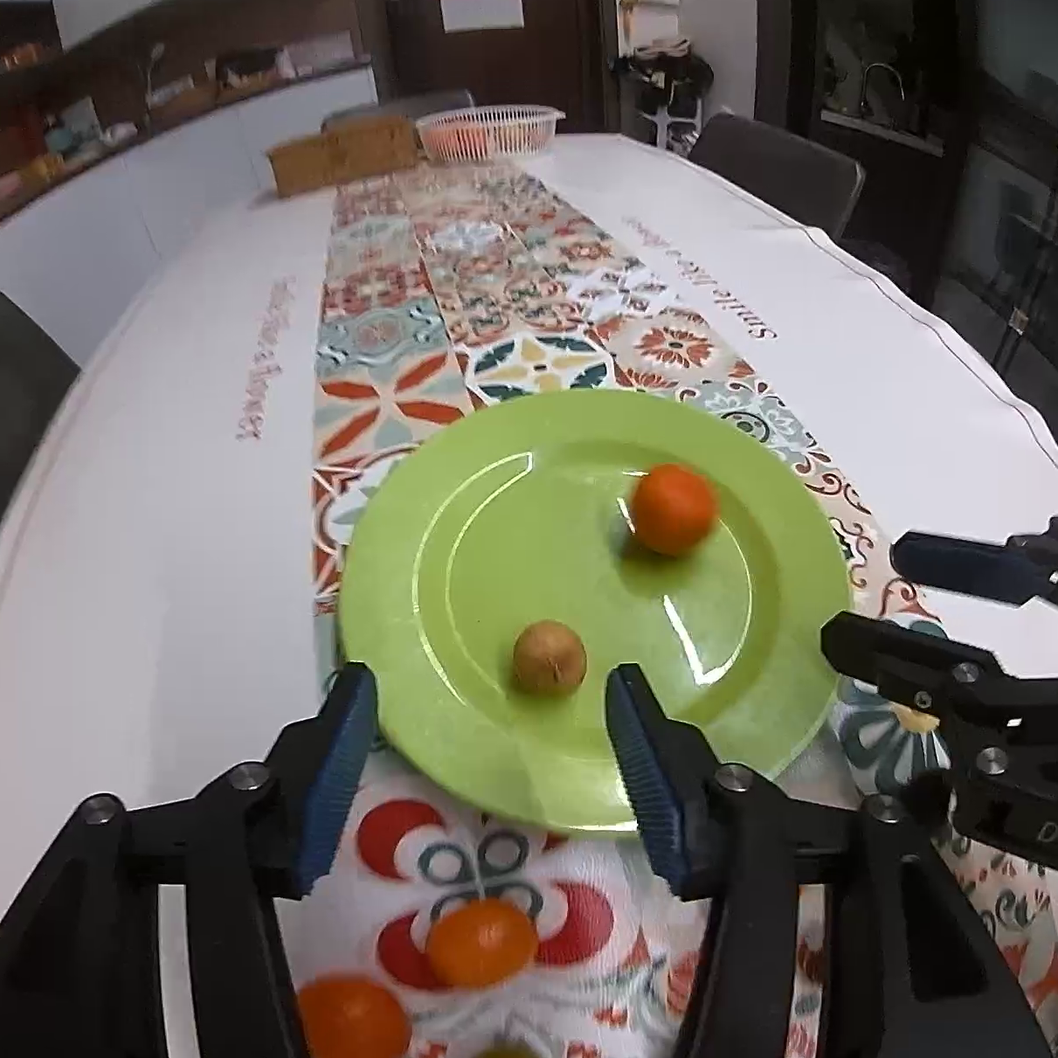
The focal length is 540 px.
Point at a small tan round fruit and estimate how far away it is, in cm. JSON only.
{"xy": [548, 656], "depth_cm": 18.2}
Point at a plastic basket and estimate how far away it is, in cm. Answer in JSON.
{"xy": [475, 132], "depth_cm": 71.4}
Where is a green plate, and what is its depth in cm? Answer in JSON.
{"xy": [499, 526], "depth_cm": 24.7}
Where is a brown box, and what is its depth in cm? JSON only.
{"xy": [368, 148], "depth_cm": 71.5}
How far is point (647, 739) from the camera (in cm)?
9.2
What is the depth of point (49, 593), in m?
0.259
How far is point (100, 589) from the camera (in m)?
0.257
